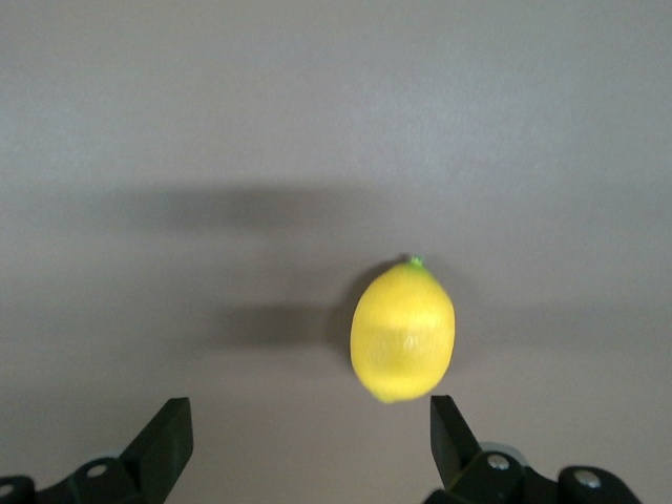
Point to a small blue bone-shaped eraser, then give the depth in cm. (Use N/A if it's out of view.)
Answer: N/A
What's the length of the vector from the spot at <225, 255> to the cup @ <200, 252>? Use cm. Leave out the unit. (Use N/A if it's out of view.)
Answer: N/A
What is the Euclidean distance between the spot at <290, 146> and the spot at <295, 126>? Use cm. Leave out the unit.
Answer: 1.3
Tell me how far into the scene the spot at <452, 151> sits, measured from the camera. Use cm. Leave out the unit.
Answer: 26.0
